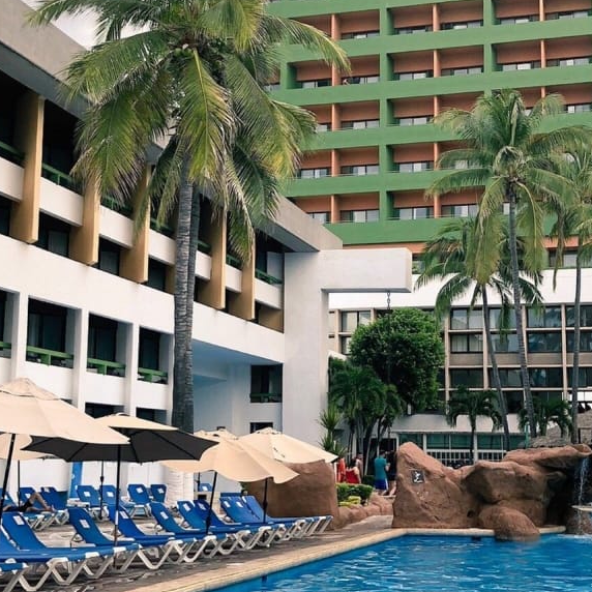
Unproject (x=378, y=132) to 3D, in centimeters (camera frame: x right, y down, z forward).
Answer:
(472, -934, 6357)

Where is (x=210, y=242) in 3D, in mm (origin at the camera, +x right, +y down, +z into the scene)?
(-2565, -1604, 33573)

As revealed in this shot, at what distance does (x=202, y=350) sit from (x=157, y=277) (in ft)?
11.3

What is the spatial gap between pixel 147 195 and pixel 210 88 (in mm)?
5141

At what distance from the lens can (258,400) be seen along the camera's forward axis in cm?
3924

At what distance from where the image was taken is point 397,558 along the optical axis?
61.1 ft

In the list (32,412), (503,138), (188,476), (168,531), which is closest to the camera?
(32,412)

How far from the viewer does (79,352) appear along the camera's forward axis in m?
26.2

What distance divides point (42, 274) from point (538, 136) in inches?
710

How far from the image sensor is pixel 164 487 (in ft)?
89.1

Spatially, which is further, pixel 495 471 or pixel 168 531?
pixel 495 471

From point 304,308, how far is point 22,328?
54.1ft

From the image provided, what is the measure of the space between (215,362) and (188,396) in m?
17.7

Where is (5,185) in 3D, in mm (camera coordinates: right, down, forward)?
(-6083, -2312, 23546)

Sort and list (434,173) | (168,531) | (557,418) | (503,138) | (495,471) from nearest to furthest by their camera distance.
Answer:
(168,531) < (495,471) < (503,138) < (557,418) < (434,173)

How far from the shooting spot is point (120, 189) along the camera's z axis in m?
27.5

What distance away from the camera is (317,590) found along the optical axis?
1443cm

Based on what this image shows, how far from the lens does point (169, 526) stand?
653 inches

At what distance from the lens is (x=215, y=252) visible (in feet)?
109

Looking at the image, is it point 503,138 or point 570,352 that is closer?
point 503,138

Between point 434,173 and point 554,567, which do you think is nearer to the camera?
point 554,567

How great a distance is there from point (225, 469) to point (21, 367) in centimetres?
930

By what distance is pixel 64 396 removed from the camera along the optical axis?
2621 cm
